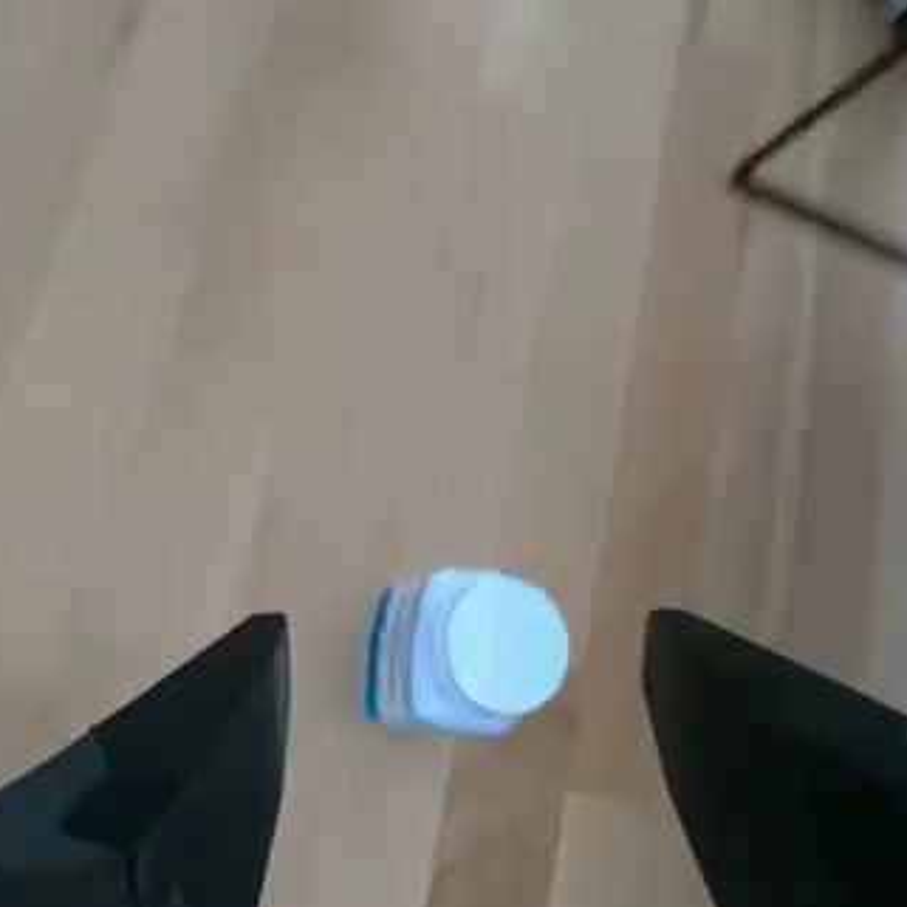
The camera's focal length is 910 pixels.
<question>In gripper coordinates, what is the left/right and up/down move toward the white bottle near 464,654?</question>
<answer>1.2 cm to the right, 7.5 cm down</answer>
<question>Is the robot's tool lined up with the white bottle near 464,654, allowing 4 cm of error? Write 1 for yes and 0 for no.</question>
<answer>0</answer>
